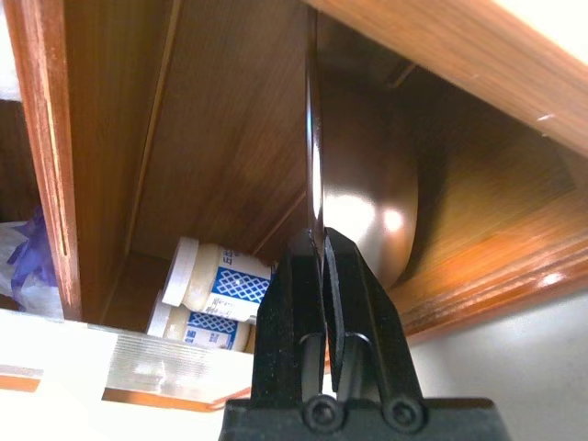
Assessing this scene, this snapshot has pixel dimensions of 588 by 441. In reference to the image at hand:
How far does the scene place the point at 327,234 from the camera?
0.100 metres

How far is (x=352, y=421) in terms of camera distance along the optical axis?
60 mm

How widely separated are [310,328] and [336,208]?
0.171 feet

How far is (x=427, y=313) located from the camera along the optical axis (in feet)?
0.576

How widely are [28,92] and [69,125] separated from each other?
0.043 ft

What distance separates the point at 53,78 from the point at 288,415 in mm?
93

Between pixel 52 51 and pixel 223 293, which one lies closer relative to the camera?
pixel 52 51

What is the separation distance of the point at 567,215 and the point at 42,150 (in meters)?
0.179

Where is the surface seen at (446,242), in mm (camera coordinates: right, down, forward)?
(77, 11, 173)

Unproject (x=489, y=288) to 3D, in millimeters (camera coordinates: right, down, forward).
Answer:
(86, 30, 151)

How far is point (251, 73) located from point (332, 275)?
0.187 m

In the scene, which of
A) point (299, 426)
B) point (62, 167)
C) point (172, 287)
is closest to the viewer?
point (299, 426)

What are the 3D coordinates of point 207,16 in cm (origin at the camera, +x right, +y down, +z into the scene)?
(-4.5, -11.6, 20.5)

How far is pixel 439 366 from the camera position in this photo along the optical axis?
0.544ft

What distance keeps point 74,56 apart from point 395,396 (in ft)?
0.344

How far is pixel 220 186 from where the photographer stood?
33.5 centimetres

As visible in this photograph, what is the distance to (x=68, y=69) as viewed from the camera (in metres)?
0.089

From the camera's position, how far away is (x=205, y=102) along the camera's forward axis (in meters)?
0.257

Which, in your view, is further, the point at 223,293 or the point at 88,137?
the point at 223,293

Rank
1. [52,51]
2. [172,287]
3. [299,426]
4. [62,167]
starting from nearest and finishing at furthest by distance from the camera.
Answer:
[299,426], [52,51], [62,167], [172,287]

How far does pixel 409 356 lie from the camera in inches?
2.73

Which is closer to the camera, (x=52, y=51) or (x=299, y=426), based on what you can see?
(x=299, y=426)

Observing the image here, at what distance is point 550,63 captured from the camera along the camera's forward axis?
7.4 cm
